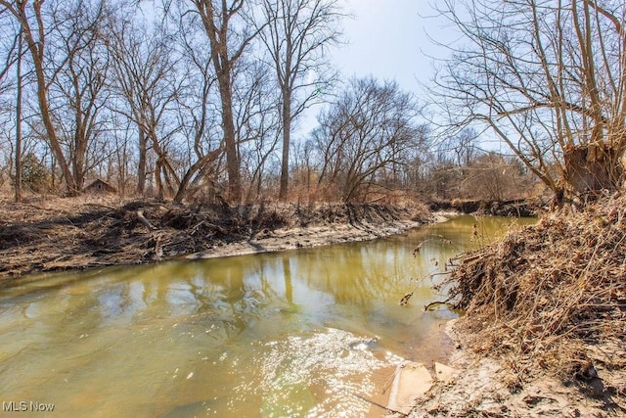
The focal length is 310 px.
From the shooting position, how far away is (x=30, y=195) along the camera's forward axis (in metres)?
14.4

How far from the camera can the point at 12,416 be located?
2822mm

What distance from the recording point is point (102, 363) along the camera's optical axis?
3648 mm

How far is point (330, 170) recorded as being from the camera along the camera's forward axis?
23.0 metres

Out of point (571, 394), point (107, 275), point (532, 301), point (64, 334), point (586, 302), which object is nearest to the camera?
point (571, 394)

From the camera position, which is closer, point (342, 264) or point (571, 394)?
point (571, 394)

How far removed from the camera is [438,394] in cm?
261

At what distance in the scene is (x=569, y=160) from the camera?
484 centimetres

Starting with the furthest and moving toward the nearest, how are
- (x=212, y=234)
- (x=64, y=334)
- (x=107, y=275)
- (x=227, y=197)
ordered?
(x=227, y=197) → (x=212, y=234) → (x=107, y=275) → (x=64, y=334)

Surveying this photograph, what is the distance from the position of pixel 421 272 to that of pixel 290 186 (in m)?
16.9

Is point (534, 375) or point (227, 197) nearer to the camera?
point (534, 375)

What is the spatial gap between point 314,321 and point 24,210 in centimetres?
1102

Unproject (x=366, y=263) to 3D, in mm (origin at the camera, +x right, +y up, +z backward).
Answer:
(1578, -1621, -9156)

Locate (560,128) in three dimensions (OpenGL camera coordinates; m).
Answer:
(3.94, 1.28, -4.92)

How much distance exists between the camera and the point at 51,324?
15.5 ft

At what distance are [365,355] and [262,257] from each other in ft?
21.6

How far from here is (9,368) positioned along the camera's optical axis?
354 cm

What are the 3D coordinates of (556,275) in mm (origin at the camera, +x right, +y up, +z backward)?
(2570, -703, -3271)

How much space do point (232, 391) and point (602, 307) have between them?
351 cm

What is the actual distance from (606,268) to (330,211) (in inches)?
558

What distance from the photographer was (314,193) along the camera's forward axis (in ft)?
57.0

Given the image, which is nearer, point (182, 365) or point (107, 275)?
point (182, 365)

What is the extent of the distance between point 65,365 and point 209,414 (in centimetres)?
212
